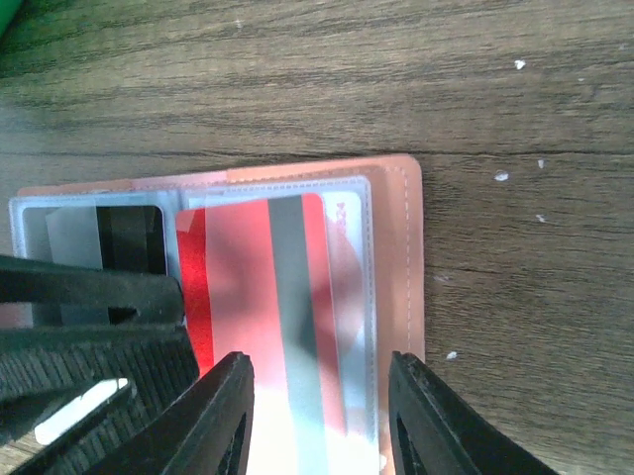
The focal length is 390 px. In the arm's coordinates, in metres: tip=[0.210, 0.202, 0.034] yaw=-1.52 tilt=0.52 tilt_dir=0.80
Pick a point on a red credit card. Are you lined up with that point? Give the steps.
Red credit card: pixel (254, 256)
Spot straight below the gripper: (342, 354)
Offset right in the picture ≈ -0.027 m
Offset up in the picture ≈ 0.027 m
Picture right, in the arm's axes = (cos(yaw), sin(yaw)) = (cos(-1.52), sin(-1.52)) = (0.051, -0.999)
Picture up, in the arm's axes = (-sin(yaw), cos(yaw)) = (0.999, 0.051)
Move = offset right * picture right + offset up * picture up = -0.027 * (0.051, -0.999) + 0.027 * (0.999, 0.051) = (0.026, 0.028) m
Goal = tip + move = (0.210, 0.202) + (0.026, 0.028) = (0.236, 0.230) m
Length of the move = sqrt(0.026^2 + 0.028^2) = 0.038 m
Lined up (within 0.02 m)? 0.038 >= 0.02, so no
